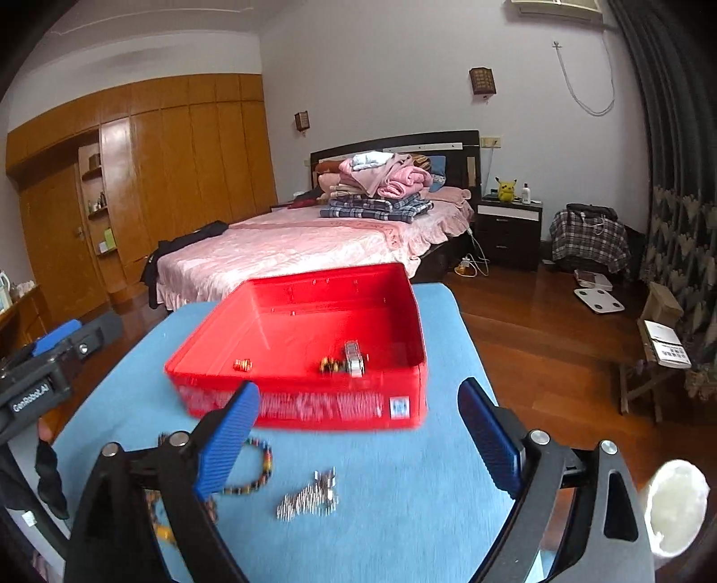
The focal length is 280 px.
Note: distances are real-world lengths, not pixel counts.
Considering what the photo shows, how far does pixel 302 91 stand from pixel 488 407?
3705 mm

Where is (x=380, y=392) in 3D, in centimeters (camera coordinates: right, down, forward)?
(1.6, 6.4, 19.7)

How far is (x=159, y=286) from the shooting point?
150.7 centimetres

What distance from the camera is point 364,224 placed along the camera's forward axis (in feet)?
4.220

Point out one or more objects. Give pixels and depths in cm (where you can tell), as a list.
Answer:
- silver metal band [353,357]
- red tray [314,408]: 21.0 cm
- silver link bracelet [309,496]

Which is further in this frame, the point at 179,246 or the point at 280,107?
the point at 280,107

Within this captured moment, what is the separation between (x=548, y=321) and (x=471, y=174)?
1406 mm

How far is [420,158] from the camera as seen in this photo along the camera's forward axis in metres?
1.706

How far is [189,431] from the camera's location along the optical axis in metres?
0.227

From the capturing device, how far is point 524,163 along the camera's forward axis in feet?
5.528

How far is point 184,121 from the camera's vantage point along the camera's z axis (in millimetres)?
2227

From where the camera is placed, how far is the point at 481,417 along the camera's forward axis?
8.4cm

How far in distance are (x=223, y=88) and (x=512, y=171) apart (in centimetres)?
355.2

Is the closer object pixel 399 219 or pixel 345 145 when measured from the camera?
pixel 399 219

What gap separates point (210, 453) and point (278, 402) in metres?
0.151

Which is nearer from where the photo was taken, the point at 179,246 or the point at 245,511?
the point at 245,511

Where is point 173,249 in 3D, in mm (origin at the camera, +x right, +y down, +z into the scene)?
(-1233, -378, 1503)

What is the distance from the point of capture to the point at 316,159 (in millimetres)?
2925
